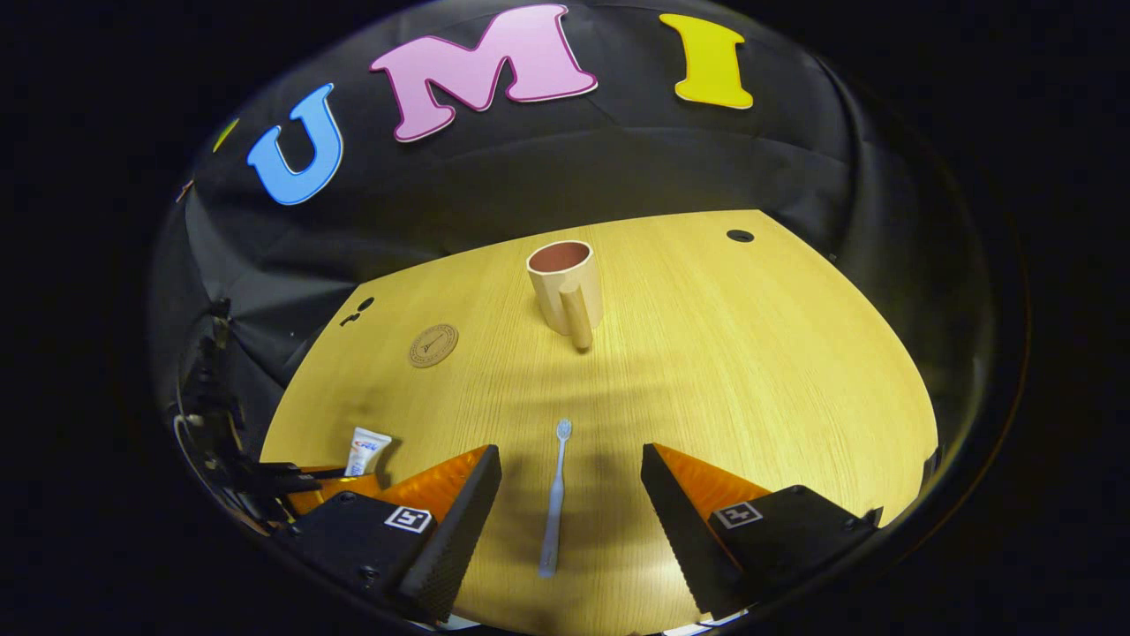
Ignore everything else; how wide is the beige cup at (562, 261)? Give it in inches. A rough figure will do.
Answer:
3 in
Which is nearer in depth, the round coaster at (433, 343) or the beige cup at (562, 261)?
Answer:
the beige cup
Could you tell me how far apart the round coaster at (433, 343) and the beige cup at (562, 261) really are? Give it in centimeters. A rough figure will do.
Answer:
25 cm
